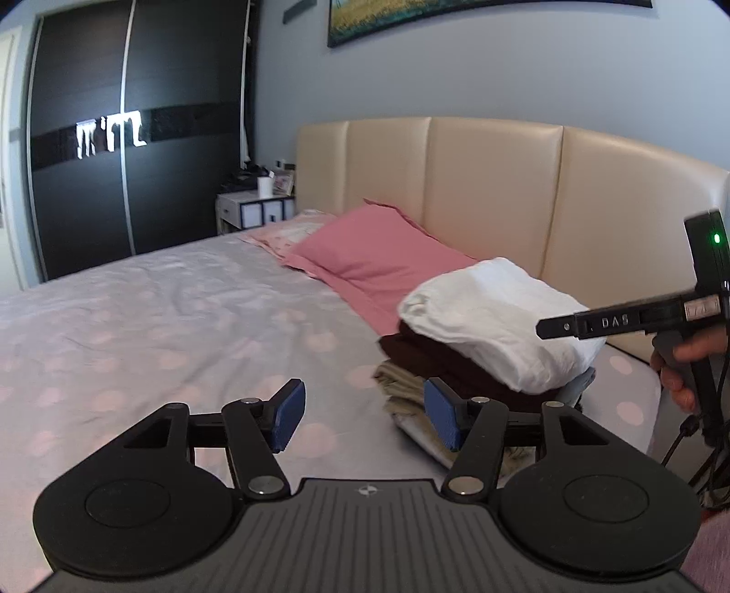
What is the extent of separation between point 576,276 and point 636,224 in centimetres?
22.1

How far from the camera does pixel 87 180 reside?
154.3 cm

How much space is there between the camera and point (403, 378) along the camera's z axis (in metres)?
0.399

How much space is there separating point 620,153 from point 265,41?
94.30 inches

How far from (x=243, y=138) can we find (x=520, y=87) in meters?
2.030

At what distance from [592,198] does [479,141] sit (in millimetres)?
376

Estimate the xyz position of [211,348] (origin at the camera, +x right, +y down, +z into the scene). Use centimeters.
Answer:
(-34.2, 9.2, 68.2)

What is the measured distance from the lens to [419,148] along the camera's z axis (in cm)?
106.4

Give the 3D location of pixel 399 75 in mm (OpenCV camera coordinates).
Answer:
(119, -911, 1133)

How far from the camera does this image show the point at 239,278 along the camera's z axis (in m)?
1.038

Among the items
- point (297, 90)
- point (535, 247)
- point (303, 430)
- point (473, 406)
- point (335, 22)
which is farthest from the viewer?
point (297, 90)

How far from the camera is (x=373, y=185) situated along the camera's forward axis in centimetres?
128.2

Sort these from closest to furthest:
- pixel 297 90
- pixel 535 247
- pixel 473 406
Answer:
pixel 473 406, pixel 535 247, pixel 297 90

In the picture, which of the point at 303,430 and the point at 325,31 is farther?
the point at 325,31

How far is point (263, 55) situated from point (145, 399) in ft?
7.963

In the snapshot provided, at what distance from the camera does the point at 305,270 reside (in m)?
1.072

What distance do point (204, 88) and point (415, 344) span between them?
8.023 ft

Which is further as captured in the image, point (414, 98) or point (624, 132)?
point (414, 98)

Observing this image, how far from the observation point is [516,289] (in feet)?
1.383

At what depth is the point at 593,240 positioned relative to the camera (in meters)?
0.709

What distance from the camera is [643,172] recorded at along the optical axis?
0.554 m

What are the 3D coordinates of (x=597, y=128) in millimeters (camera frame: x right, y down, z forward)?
(611, -474, 670)

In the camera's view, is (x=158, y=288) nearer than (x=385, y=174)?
Yes
